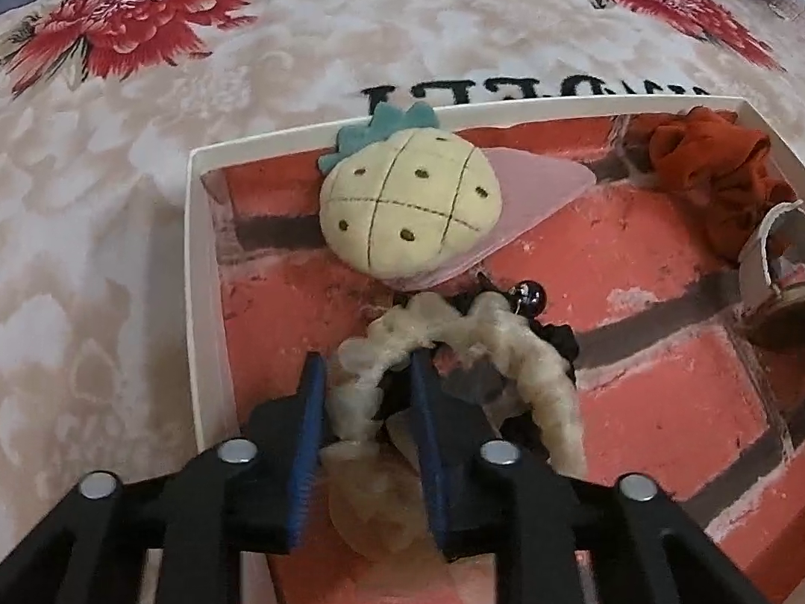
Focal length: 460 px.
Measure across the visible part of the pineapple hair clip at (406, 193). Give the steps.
Actual size ~ 8.1 cm
Edges: (318, 159), (517, 237)
Size in pixels = sqrt((517 - 318)**2 + (237 - 159)**2) = 214 px
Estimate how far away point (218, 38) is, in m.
0.289
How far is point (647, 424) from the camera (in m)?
0.134
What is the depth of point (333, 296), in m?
0.163
